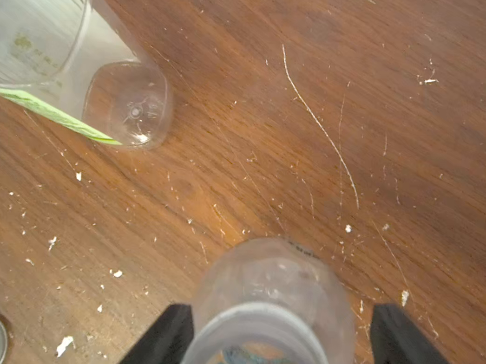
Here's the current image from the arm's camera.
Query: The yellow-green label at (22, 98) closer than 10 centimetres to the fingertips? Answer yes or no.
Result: no
